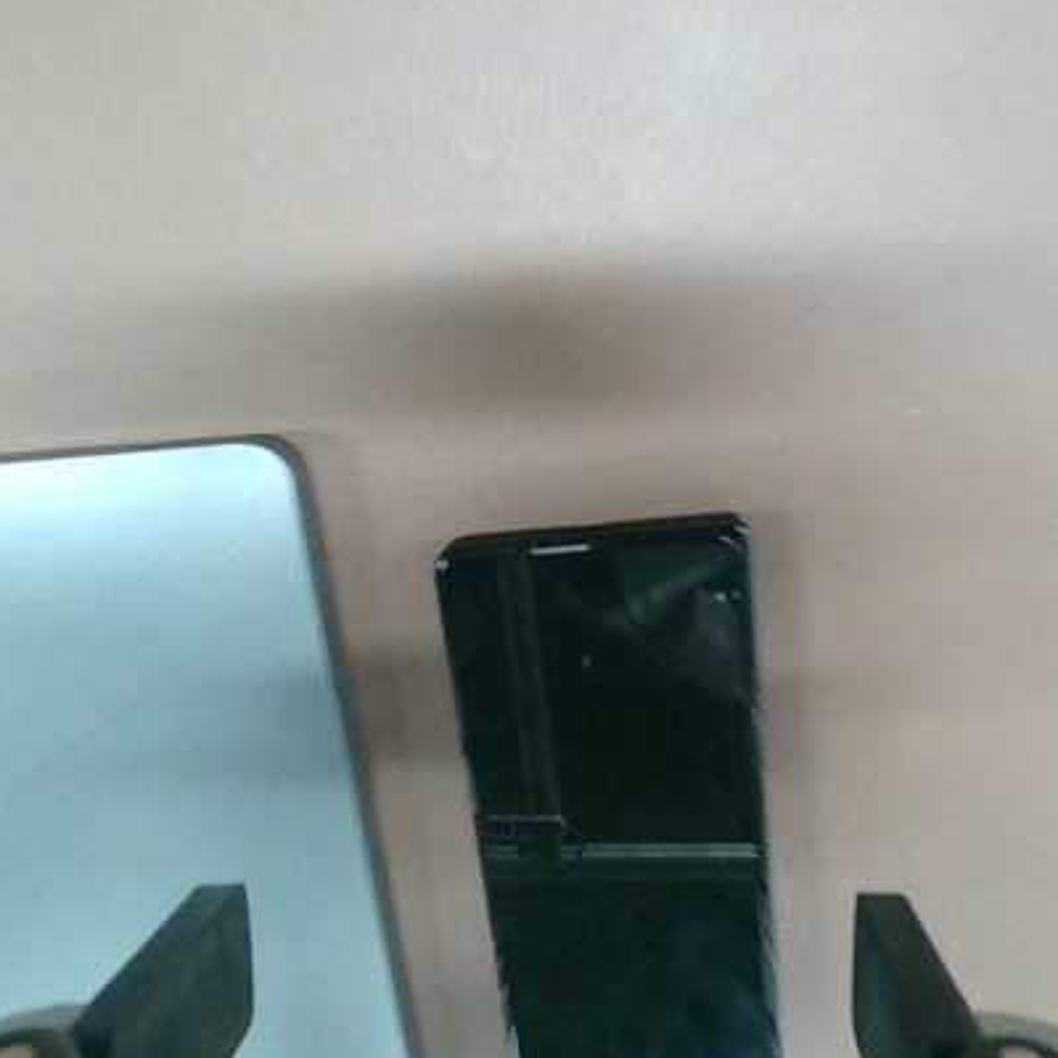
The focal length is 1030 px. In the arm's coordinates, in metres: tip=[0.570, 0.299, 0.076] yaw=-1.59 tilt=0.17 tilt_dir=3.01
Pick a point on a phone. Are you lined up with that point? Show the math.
Phone: pixel (614, 794)
Where the gripper would land: (585, 724)
Offset right in the image ~ 0.006 m
Offset up in the image ~ -0.019 m
Image right, in the arm's axes = (cos(yaw), sin(yaw)) = (cos(-1.59), sin(-1.59)) = (-0.019, -1.000)
Image up, in the arm's axes = (-sin(yaw), cos(yaw)) = (1.000, -0.019)
Move = offset right * image right + offset up * image up = 0.006 * (-0.019, -1.000) + (-0.019) * (1.000, -0.019) = (-0.019, -0.006) m
Target = tip + move = (0.570, 0.299) + (-0.019, -0.006) = (0.551, 0.293) m
Distance to move = sqrt((-0.019)**2 + (-0.006)**2) = 0.01992 m
Lined up (within 0.02 m)? 0.01992 < 0.02, so yes
